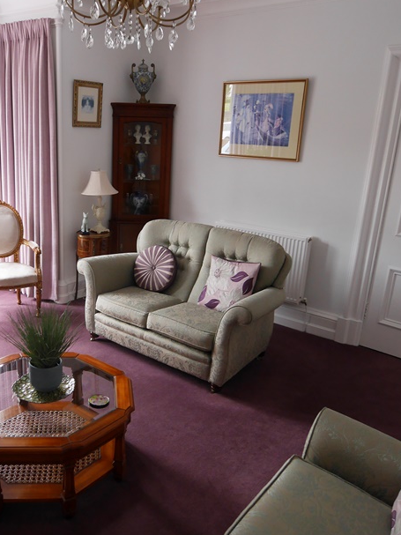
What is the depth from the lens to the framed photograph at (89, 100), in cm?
424.9
